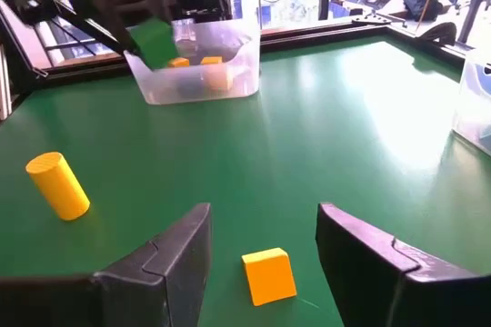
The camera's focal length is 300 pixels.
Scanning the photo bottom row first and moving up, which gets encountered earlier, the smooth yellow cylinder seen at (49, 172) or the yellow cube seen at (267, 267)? the yellow cube
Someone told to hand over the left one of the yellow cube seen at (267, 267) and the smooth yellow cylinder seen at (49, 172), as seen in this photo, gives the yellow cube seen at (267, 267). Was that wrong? yes
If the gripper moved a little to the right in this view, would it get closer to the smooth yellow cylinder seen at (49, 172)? no
